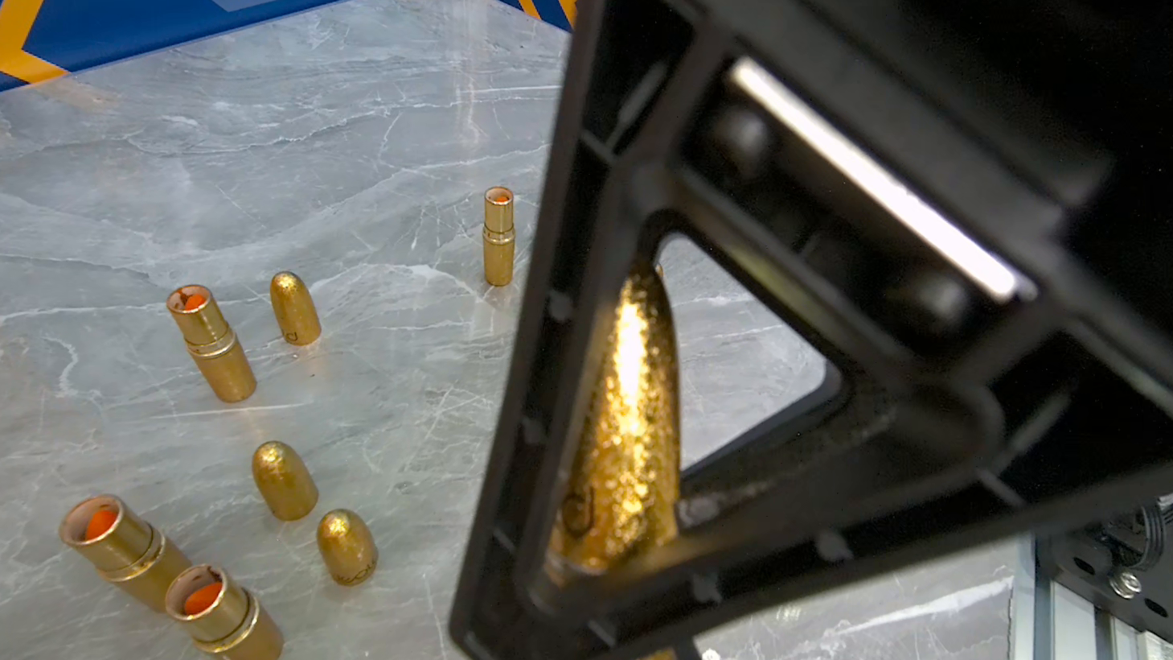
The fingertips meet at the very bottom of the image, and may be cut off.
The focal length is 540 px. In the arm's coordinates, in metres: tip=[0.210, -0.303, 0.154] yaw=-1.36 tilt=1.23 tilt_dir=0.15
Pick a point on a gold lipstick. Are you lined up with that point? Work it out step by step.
Gold lipstick: pixel (213, 345)
Going straight down, the gripper lands at: (612, 656)
Gap right in the image ≈ -0.163 m
Gap up in the image ≈ 0.139 m
Image right, in the arm's axes = (cos(yaw), sin(yaw)) = (cos(-1.36), sin(-1.36)) = (0.209, -0.978)
Image up, in the arm's axes = (-sin(yaw), cos(yaw)) = (0.978, 0.209)
Move = gap right · image right + gap up · image up = -0.163 · (0.209, -0.978) + 0.139 · (0.978, 0.209) = (0.102, 0.188) m
Goal = tip + move = (0.210, -0.303) + (0.102, 0.188) = (0.312, -0.115) m
Length of the move = √(0.102² + 0.188²) = 0.214 m
Lined up (within 0.02 m)? 0.214 ≥ 0.02, so no
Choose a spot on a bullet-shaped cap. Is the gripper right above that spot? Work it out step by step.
Bullet-shaped cap: pixel (283, 479)
Going straight down, the gripper lands at: (612, 656)
Gap right in the image ≈ -0.116 m
Gap up in the image ≈ 0.087 m
Image right, in the arm's axes = (cos(yaw), sin(yaw)) = (cos(-1.36), sin(-1.36)) = (0.209, -0.978)
Image up, in the arm's axes = (-sin(yaw), cos(yaw)) = (0.978, 0.209)
Move = gap right · image right + gap up · image up = -0.116 · (0.209, -0.978) + 0.087 · (0.978, 0.209) = (0.061, 0.132) m
Goal = tip + move = (0.210, -0.303) + (0.061, 0.132) = (0.271, -0.171) m
Length of the move = √(0.061² + 0.132²) = 0.145 m
Lined up (within 0.02 m)? 0.145 ≥ 0.02, so no
